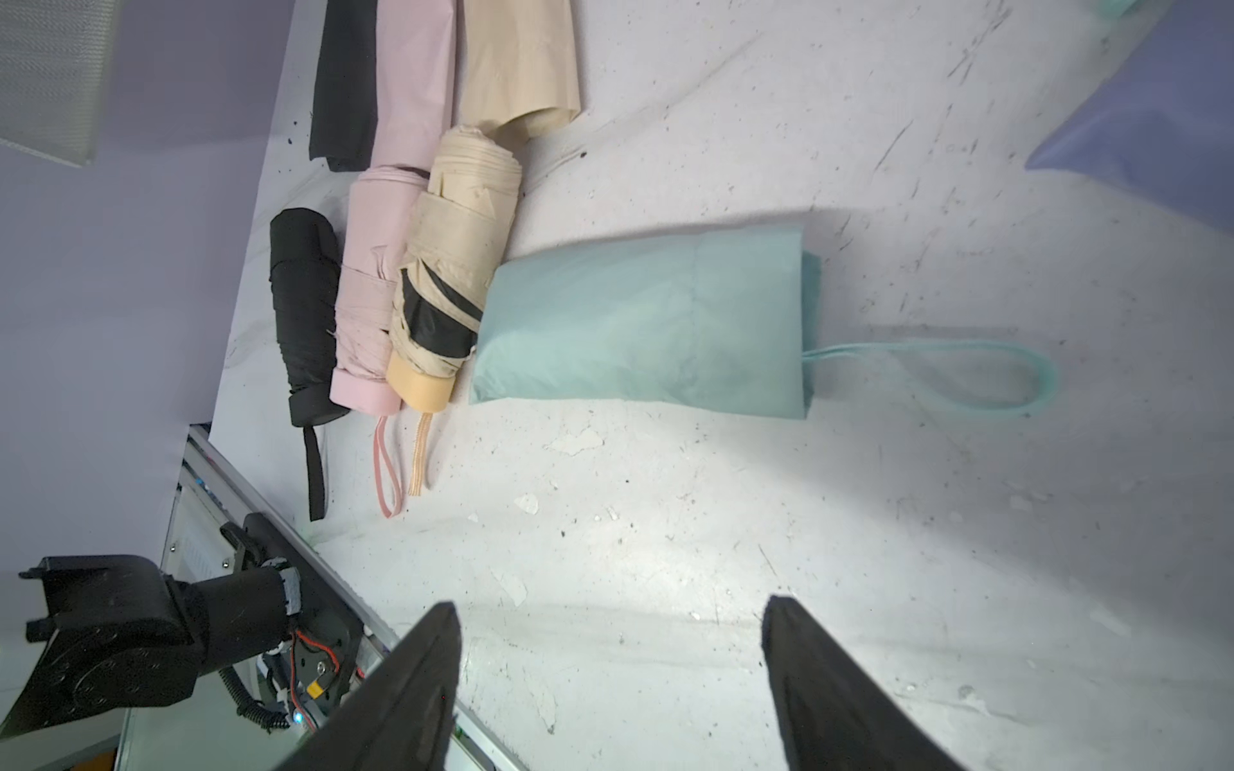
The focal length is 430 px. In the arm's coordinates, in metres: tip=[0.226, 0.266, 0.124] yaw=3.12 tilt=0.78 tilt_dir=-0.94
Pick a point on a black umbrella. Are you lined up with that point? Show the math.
Black umbrella: at (306, 261)
Spot straight below the gripper: (743, 536)
Gap right in the picture ≈ -0.336 m
Gap up in the picture ≈ 0.172 m
Picture right, in the arm's axes = (cos(yaw), sin(yaw)) = (cos(3.12), sin(3.12)) = (-1.000, 0.022)
Picture up, in the arm's axes = (-sin(yaw), cos(yaw)) = (-0.022, -1.000)
Move = gap right × picture right + gap up × picture up = -0.336 × (-1.000, 0.022) + 0.172 × (-0.022, -1.000) = (0.332, -0.179) m
Goal = tip + move = (0.226, 0.266) + (0.332, -0.179) = (0.558, 0.087) m
Distance to move = √(0.332² + (-0.179)²) = 0.377 m
Lined up (within 0.02 m)? 0.377 ≥ 0.02, so no
